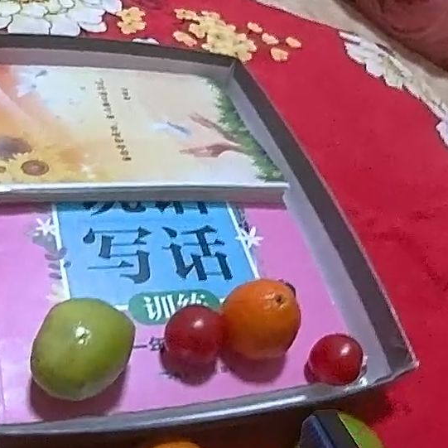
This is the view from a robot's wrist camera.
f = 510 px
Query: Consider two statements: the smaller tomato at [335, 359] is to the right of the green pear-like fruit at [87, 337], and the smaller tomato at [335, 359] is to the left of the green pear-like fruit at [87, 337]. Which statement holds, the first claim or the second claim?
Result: the first claim
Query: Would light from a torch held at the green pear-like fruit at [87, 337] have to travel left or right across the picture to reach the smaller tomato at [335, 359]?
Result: right
